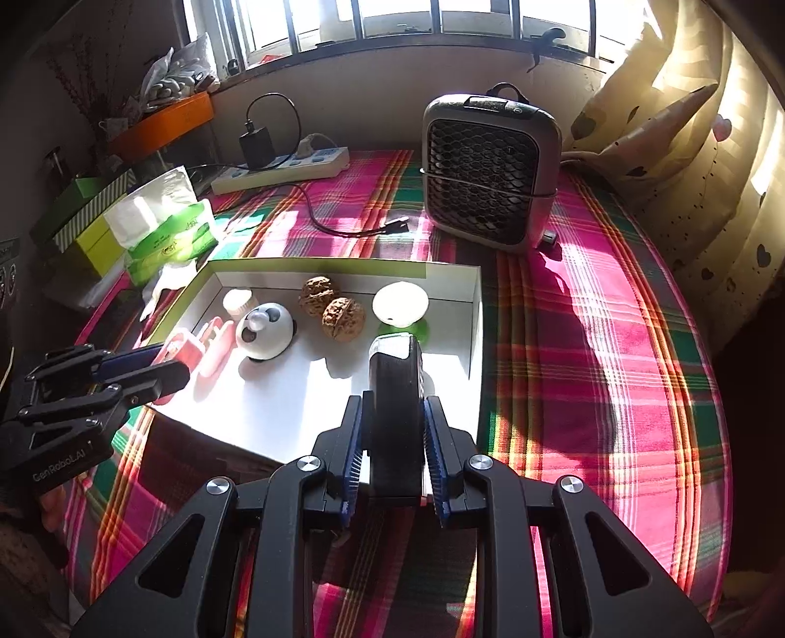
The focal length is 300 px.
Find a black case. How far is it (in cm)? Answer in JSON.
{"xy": [395, 372], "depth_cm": 11.1}
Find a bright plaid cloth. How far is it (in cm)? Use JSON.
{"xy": [588, 343], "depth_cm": 19.0}
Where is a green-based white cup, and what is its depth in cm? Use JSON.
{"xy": [400, 305], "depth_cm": 18.3}
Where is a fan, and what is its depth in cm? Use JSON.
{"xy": [490, 172], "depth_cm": 20.2}
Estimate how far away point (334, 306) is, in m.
0.200
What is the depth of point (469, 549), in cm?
12.2
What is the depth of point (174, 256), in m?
0.292
